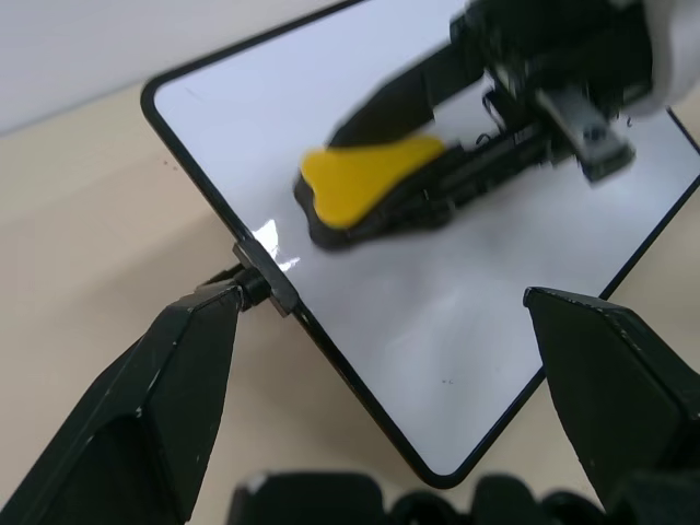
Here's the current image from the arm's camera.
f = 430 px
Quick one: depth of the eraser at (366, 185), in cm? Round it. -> 16
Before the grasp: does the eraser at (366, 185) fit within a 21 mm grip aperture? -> no
